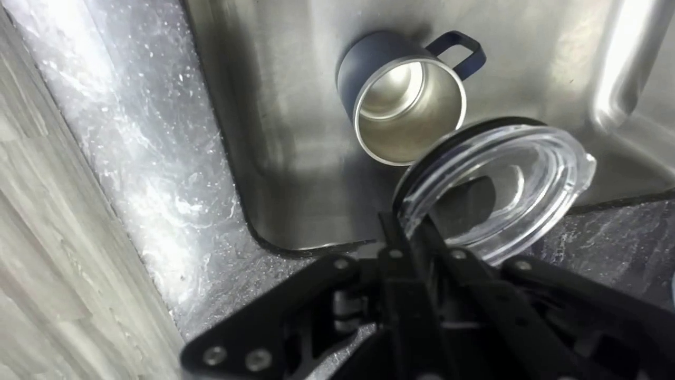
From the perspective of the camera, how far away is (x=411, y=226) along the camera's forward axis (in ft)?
0.533

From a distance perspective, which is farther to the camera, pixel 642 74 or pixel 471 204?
pixel 642 74

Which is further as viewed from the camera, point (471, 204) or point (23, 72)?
point (23, 72)

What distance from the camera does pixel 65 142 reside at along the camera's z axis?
1027mm

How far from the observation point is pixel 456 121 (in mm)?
322

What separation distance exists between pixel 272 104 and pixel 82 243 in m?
1.159

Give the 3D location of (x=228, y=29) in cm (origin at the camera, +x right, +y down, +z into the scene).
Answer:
(-9.1, -13.5, 32.3)

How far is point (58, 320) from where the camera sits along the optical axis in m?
1.404

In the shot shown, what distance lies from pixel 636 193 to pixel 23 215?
1429 millimetres

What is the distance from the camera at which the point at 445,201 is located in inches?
6.99

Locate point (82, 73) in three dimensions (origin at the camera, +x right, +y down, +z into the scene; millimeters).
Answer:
(-138, -64, 210)

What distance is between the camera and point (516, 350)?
0.261 ft

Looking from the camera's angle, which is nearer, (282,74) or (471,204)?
(471,204)

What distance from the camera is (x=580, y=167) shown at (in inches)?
6.92

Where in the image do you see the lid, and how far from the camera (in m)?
(500, 184), 0.184 m

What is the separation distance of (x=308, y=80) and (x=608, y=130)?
34.5 cm

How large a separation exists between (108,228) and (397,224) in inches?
51.19

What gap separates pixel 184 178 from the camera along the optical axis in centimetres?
25.7
